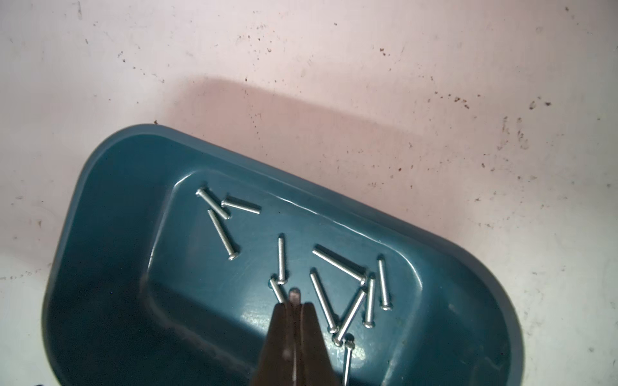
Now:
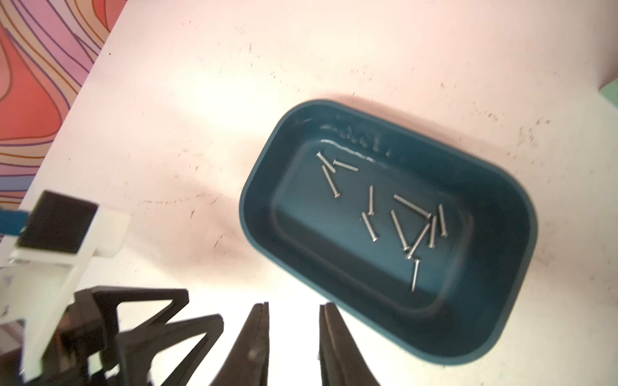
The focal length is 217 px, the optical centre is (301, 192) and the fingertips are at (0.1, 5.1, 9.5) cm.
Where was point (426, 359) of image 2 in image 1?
out of view
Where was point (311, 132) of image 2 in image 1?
[178, 158]
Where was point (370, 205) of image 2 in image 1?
[279, 268]
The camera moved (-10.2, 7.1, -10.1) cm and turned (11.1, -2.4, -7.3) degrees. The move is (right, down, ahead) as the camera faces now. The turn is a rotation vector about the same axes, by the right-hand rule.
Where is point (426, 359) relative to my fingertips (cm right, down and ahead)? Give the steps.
Match in image 1: out of view, so can't triangulate
Estimated depth ≈ 16.8 cm
Right of the camera ≈ 9.7 cm
Down from the camera ≈ 12.1 cm
From the fingertips = (right, down, depth) - fingertips = (9.7, 12.1, 16.8) - (0.1, 5.1, 9.5) = (9.6, 7.0, 7.3) cm
Would closing now pinch that exact spot? no
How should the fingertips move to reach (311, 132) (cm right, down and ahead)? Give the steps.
Match in image 1: (178, 158)
Lens distortion: small
Without the rotation = (178, 158) rotated by (-11.1, 2.4, 7.3) degrees = (194, 186)
Disparity in x = 194 - 311 = -117 px
Pixels from centre = 194 - 301 = -107 px
Depth = (focal length × move right - pixels from centre × move ahead) / disparity = (217 × (-10.2) - (-107) × (-10.1)) / (-117) = (-2213.4 - 1080.7) / (-117) = -3294.1 / (-117) = 28.2 cm
Right of the camera ≈ 1.2 cm
Down from the camera ≈ -7.3 cm
From the fingertips = (right, down, depth) - fingertips = (1.2, -7.3, 28.2) - (0.1, 5.1, 9.5) = (1.1, -12.4, 18.7) cm
Would closing now pinch that exact spot? no
